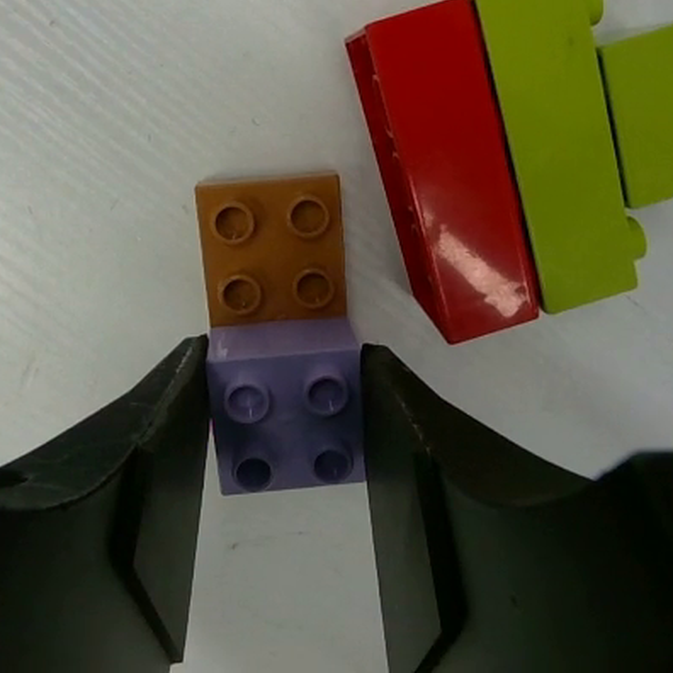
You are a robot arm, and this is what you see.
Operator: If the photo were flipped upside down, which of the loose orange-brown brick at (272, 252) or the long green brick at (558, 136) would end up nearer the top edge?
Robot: the loose orange-brown brick
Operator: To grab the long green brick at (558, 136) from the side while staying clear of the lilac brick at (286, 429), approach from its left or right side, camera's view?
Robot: right
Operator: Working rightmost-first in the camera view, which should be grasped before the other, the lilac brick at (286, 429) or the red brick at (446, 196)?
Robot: the red brick
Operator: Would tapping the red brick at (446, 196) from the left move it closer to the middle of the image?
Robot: no
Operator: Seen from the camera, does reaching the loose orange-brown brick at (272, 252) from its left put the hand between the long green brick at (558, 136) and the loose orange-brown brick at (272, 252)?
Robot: no
